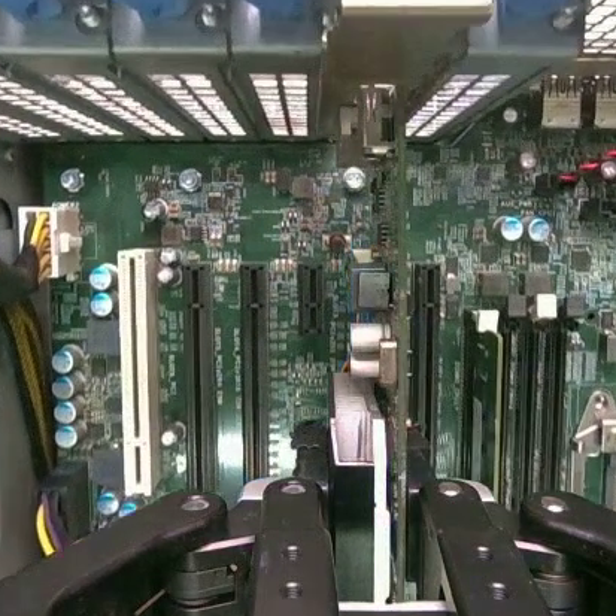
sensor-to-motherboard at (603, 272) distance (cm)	21.5
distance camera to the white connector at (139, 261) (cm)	19.7
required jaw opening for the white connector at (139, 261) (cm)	1.3
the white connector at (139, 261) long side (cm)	8.6
